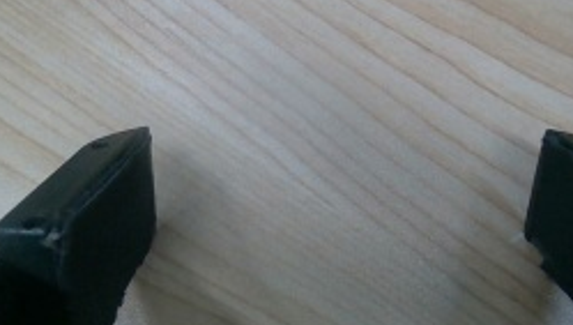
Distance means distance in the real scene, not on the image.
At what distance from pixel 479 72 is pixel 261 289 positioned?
7.6cm

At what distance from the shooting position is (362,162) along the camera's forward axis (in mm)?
122

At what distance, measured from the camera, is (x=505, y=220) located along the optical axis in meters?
0.110

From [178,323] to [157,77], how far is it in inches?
2.49

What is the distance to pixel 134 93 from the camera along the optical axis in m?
0.130

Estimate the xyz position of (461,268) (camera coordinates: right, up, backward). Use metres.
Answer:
(0.040, -0.024, -0.115)

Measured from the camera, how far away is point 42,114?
0.427 feet

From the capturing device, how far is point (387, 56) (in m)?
0.128

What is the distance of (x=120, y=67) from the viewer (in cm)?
13.2

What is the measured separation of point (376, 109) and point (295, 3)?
0.037 meters

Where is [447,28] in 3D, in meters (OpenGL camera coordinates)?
(0.043, 0.035, -0.130)

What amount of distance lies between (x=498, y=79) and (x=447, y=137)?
21 millimetres

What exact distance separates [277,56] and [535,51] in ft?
0.219

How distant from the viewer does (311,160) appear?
0.403 ft

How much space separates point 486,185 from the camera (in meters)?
0.119

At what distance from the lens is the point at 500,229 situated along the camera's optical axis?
4.34 inches

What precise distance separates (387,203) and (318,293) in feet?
0.086

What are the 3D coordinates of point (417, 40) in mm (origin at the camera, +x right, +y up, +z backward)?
(34, 32, -129)
